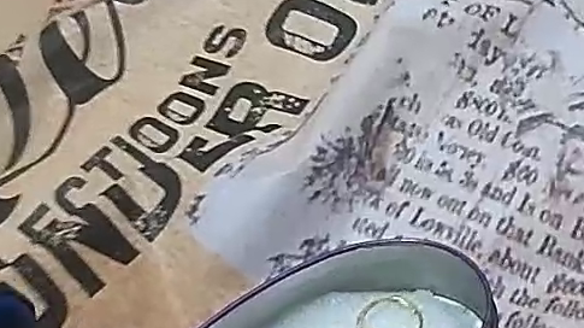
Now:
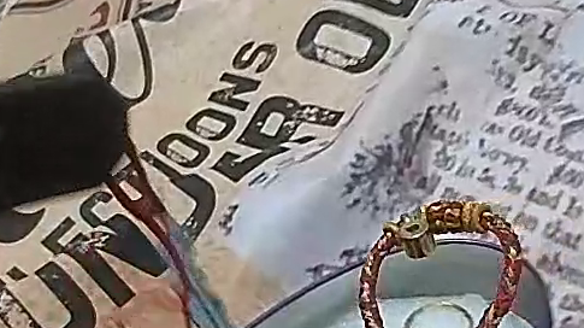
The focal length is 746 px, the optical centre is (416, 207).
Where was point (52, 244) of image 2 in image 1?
[28, 230]
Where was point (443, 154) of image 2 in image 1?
[403, 147]
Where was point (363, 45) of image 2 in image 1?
[330, 32]
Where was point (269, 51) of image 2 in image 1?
[238, 36]
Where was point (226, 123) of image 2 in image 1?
[196, 108]
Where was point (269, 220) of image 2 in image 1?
[232, 211]
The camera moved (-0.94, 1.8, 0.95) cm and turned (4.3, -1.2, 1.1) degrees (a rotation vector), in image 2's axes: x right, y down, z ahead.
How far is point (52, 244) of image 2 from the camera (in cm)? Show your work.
In image 1: (28, 230)
Lens distortion: too large to triangulate
Depth by eye ≈ 25.8 cm
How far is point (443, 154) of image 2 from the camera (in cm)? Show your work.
In image 1: (403, 147)
Lens distortion: small
Corrected for the turn = (403, 147) rotated by (-4.3, 1.2, -1.1) degrees = (418, 203)
Disparity in y = 203 - 154 = 49 px
Pixels from centre = 203 - 207 = -4 px
Depth = (focal length * move down - pixels from centre * move ahead) / disparity = (746 * 1.8 - (-4) * 0.95) / 49 = (1342.8 - (-3.8)) / 49 = 1346.6 / 49 = 27.5 cm
